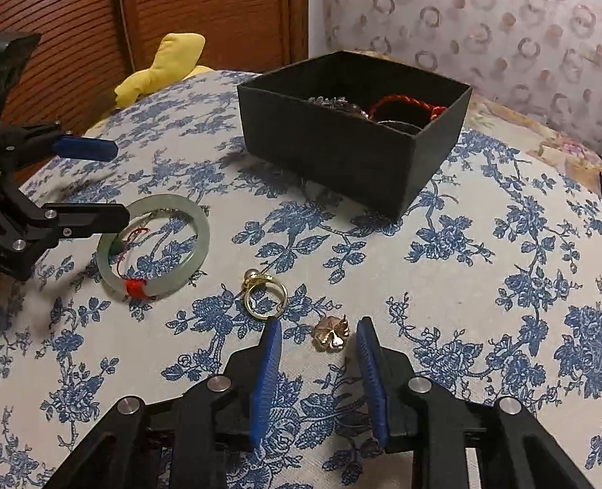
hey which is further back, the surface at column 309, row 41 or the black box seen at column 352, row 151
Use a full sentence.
Of the surface at column 309, row 41 and the black box seen at column 352, row 151, the camera is farther from the surface at column 309, row 41.
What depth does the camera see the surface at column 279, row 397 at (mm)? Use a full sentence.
Along the camera's viewing axis, the surface at column 279, row 397 is 111 mm out.
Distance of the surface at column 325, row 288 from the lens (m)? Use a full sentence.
The surface at column 325, row 288 appears at a camera distance of 0.144 m.
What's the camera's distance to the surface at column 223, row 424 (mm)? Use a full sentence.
In camera coordinates, the surface at column 223, row 424 has a depth of 65 mm.
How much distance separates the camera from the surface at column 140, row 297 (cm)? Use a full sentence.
The depth of the surface at column 140, row 297 is 13.9 cm.
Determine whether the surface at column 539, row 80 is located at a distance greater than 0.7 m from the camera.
yes
